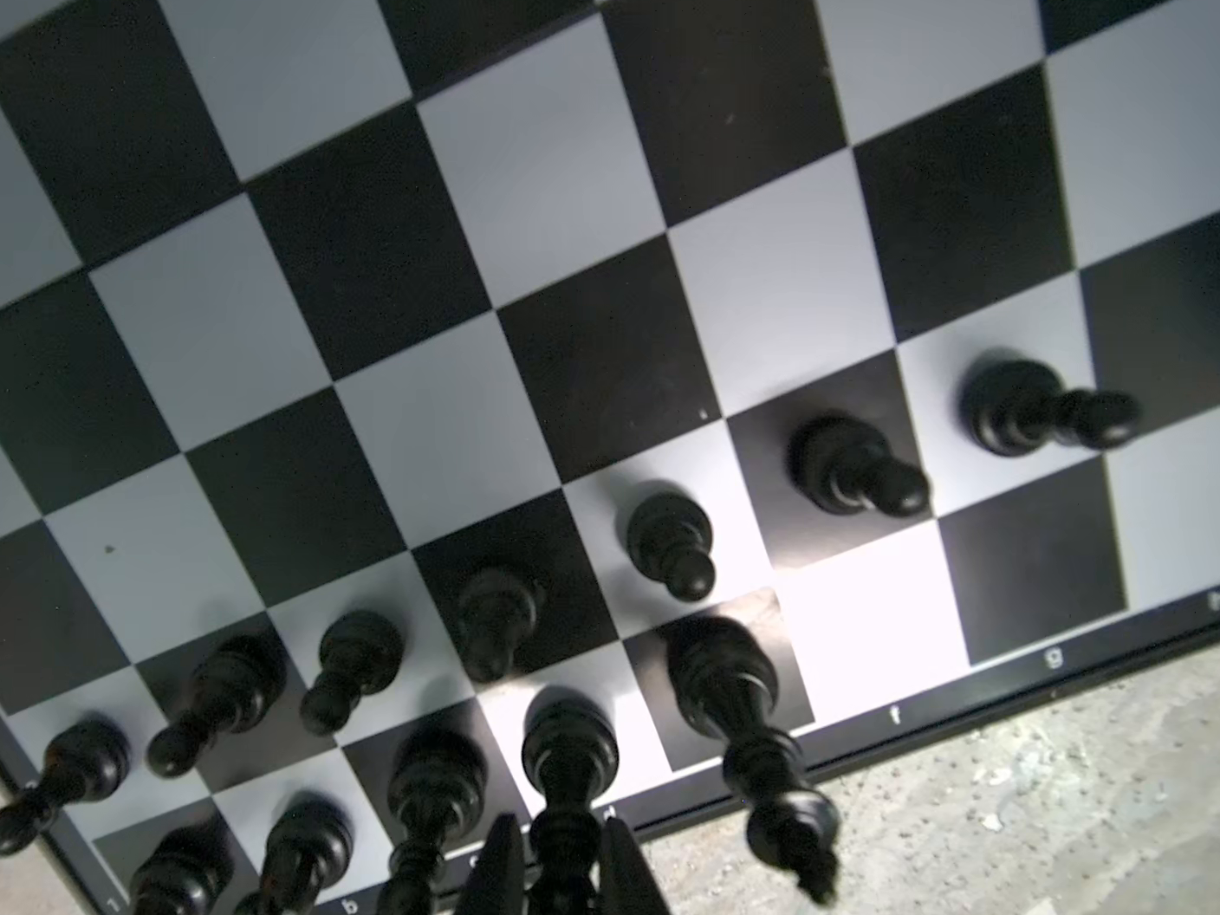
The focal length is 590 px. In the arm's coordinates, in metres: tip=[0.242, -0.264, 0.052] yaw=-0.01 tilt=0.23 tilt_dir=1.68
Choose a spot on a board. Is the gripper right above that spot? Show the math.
Board: pixel (253, 303)
Where the gripper would land: (550, 846)
Offset right in the image: about -0.052 m
Offset up in the image: about 0.080 m
Image right, in the arm's axes = (cos(yaw), sin(yaw)) = (cos(-0.01), sin(-0.01)) = (1.000, -0.010)
Image up, in the arm's axes = (-sin(yaw), cos(yaw)) = (0.010, 1.000)
Move = offset right * image right + offset up * image up = -0.052 * (1.000, -0.010) + 0.080 * (0.010, 1.000) = (-0.051, 0.081) m
Target = tip + move = (0.242, -0.264) + (-0.051, 0.081) = (0.191, -0.183) m
Distance to move = sqrt((-0.051)^2 + 0.081^2) = 0.096 m
Lined up (within 0.02 m)? 0.096 >= 0.02, so no
